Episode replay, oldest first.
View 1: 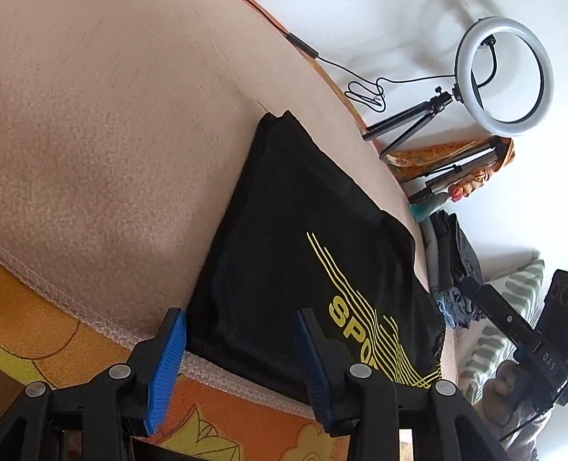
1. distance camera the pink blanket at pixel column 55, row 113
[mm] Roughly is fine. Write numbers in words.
One hundred millimetres
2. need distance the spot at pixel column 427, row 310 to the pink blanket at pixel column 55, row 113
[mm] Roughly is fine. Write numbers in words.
Four hundred sixty-seven millimetres
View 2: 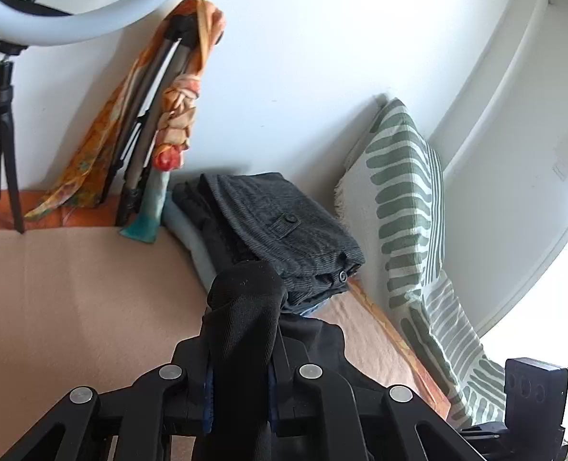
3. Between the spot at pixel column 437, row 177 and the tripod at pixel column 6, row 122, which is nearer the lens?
The tripod at pixel column 6, row 122
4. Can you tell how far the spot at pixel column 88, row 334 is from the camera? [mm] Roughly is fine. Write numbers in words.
Two hundred twenty-three millimetres
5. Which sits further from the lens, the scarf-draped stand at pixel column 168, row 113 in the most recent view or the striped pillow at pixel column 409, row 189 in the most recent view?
The striped pillow
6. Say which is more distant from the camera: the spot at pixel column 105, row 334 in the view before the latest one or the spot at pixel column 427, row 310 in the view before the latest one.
The spot at pixel column 427, row 310 in the view before the latest one
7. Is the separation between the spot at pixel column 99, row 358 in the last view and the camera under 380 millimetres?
Yep
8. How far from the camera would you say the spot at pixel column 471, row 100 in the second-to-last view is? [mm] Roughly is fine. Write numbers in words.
Four hundred twenty-nine millimetres
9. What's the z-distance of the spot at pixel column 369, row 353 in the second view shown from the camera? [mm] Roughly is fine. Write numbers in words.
Four hundred sixty-seven millimetres
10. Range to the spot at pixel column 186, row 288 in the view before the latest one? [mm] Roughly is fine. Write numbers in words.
One hundred twenty-nine millimetres
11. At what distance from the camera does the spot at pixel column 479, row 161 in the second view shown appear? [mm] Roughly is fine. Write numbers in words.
One thousand one hundred twenty-seven millimetres
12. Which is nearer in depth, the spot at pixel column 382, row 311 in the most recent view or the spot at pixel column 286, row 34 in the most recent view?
The spot at pixel column 286, row 34 in the most recent view
